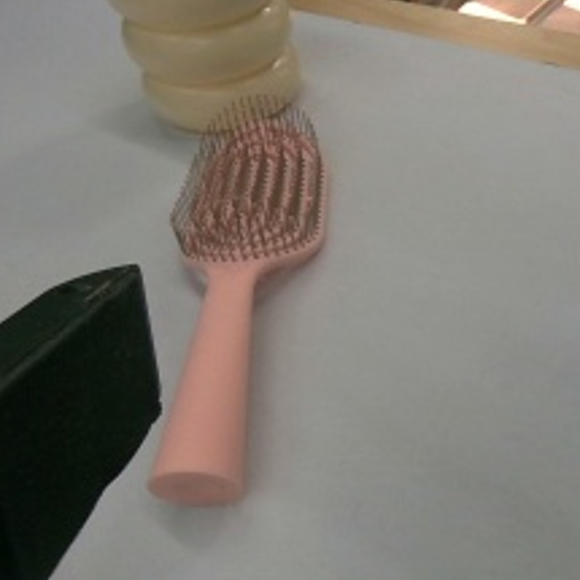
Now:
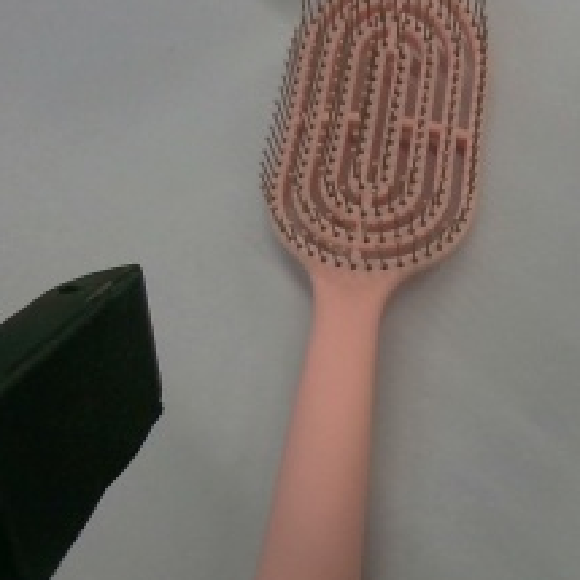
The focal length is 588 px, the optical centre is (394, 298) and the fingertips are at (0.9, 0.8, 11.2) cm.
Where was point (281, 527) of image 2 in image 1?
[182, 410]
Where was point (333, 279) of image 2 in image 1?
[220, 268]
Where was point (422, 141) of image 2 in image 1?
[281, 201]
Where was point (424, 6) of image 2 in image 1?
[278, 141]
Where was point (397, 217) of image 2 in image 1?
[266, 237]
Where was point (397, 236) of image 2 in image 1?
[266, 243]
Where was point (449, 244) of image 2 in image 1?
[303, 246]
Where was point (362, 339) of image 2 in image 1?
[241, 293]
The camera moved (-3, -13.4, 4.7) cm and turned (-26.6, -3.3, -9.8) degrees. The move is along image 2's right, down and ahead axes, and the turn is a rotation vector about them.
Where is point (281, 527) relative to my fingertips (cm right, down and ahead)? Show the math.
Match in image 1: (182, 410)
Lens distortion: small
With the camera's turn undone = (182, 410) rotated by (26.6, 3.3, 9.8) degrees = (221, 97)
Shift in y = 97 - 527 = -430 px
Pixels from centre = 97 - 298 = -201 px
Depth = (focal length × move down - pixels from centre × move ahead) / shift = (588 × (-13.4) - (-201) × 4.7) / (-430) = (-7879.2 - (-944.7)) / (-430) = -6934.5 / (-430) = 16.1 cm
Right of the camera = (x - centre x) × depth / focal length = (281 - 394) × 16.1 / 588 = -3.1 cm
Down from the camera = (y - centre y) × depth / focal length = (527 - 298) × 16.1 / 588 = 6.3 cm
From the fingertips = (right, down, depth) - fingertips = (-3.1, 6.3, 16.1) - (0.9, 0.8, 11.2) = (-4.0, 5.5, 4.9) cm
Between the fingers? no
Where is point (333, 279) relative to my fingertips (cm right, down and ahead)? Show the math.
Match in image 1: (220, 268)
Lens distortion: small
With the camera's turn undone = (220, 268) rotated by (26.6, 3.3, 9.8) degrees = (267, -64)
Shift in y = -64 - 279 = -343 px
Pixels from centre = -64 - 298 = -362 px
Depth = (focal length × move down - pixels from centre × move ahead) / shift = (588 × (-13.4) - (-362) × 4.7) / (-343) = (-7879.2 - (-1701.4)) / (-343) = -6177.8 / (-343) = 18.0 cm
Right of the camera = (x - centre x) × depth / focal length = (333 - 394) × 18.0 / 588 = -1.9 cm
Down from the camera = (y - centre y) × depth / focal length = (279 - 298) × 18.0 / 588 = -0.6 cm
From the fingertips = (right, down, depth) - fingertips = (-1.9, -0.6, 18.0) - (0.9, 0.8, 11.2) = (-2.8, -1.4, 6.8) cm
Between the fingers? no
